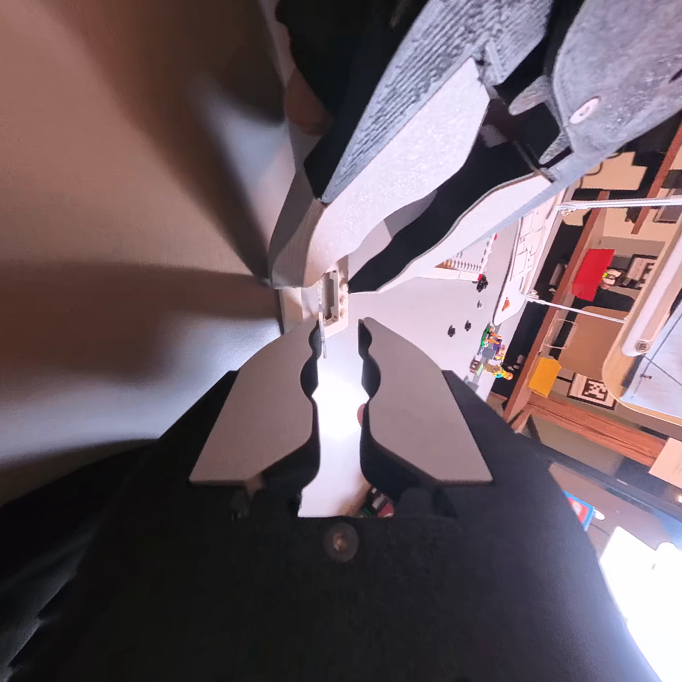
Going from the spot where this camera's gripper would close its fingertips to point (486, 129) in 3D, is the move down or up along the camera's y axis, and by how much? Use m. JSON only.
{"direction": "up", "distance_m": 0.066}

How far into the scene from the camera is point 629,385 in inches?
13.56

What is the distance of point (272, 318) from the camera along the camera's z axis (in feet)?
0.438

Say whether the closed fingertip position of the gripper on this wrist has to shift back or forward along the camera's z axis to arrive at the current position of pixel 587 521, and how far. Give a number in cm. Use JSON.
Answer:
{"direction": "forward", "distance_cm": 34.6}

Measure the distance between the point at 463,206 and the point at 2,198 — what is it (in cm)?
12.6

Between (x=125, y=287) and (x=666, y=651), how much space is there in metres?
0.841

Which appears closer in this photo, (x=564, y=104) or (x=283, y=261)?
(x=564, y=104)

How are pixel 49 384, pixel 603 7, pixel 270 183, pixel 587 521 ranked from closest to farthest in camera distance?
1. pixel 603 7
2. pixel 49 384
3. pixel 270 183
4. pixel 587 521

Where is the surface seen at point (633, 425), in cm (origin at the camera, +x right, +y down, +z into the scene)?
(256.8, 73.7, 251.2)

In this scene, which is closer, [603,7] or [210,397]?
[603,7]

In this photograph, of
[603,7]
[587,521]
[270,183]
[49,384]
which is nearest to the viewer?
[603,7]

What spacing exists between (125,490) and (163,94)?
0.335 feet

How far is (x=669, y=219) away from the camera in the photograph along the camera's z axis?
177.6 cm

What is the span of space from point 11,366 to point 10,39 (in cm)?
7.4

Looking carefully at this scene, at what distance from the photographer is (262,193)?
4.30 inches

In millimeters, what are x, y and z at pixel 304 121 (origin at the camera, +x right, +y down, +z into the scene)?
(-10, -59, 77)

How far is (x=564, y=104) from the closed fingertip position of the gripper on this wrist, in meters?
0.105

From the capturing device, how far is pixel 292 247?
9.3 cm

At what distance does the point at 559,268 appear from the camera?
1.536m

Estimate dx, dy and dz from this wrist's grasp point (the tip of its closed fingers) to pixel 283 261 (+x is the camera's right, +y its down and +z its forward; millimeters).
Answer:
(-20, -20, -43)

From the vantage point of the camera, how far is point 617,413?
8.238ft

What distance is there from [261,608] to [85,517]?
83 millimetres

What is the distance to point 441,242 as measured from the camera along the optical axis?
115 mm

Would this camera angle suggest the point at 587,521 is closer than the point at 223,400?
No

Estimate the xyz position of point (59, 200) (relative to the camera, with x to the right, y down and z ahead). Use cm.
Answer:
(-7.1, -3.5, 7.2)

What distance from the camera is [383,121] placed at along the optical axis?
0.191ft

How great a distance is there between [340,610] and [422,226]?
0.395 feet
